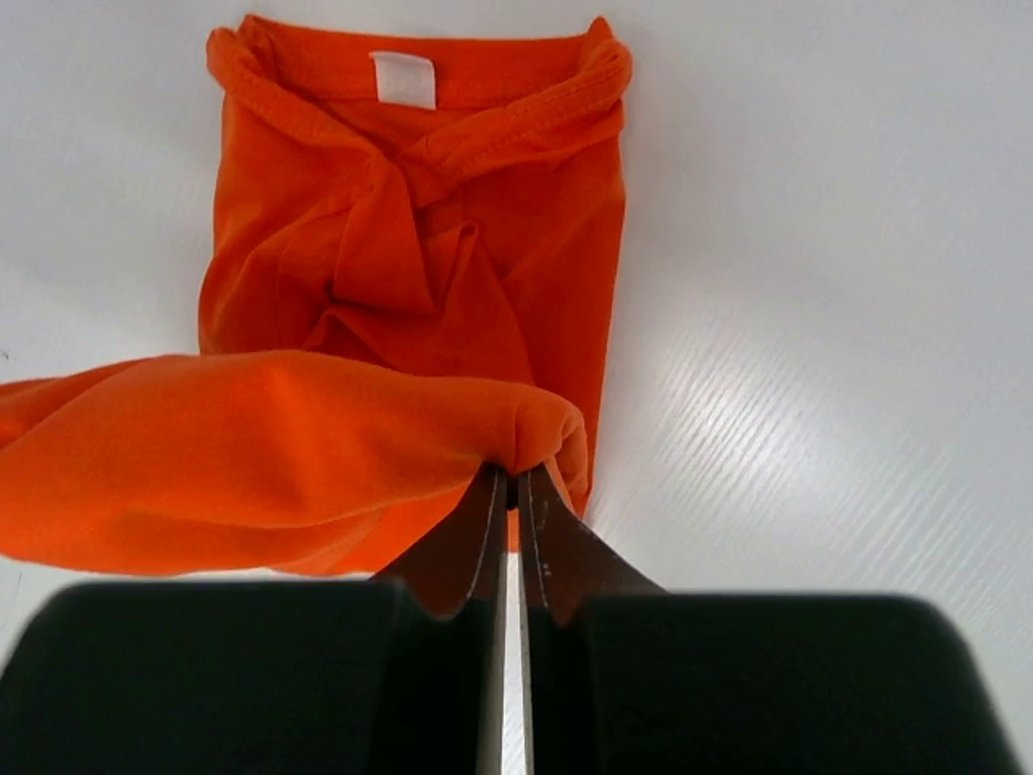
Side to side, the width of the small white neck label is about 2.8 centimetres.
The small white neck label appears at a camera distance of 30.0 centimetres.
